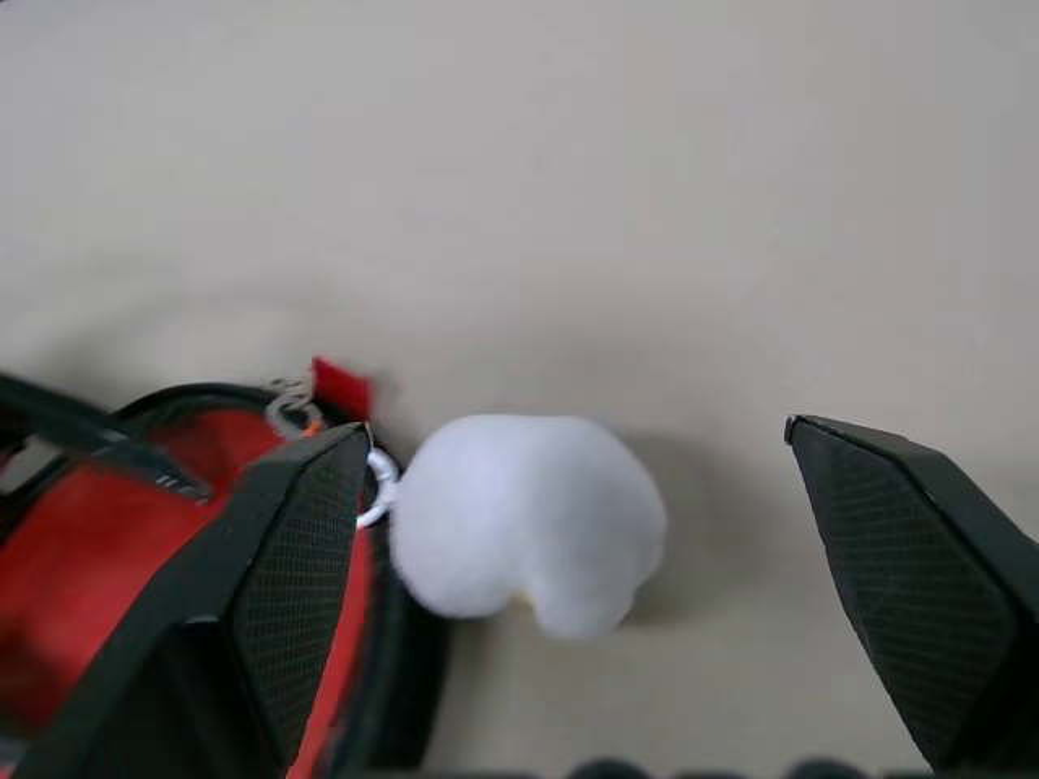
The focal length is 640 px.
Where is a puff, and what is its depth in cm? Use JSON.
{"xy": [530, 520], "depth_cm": 12.8}
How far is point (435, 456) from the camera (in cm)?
14.2
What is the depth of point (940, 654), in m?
0.067
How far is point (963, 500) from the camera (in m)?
0.070
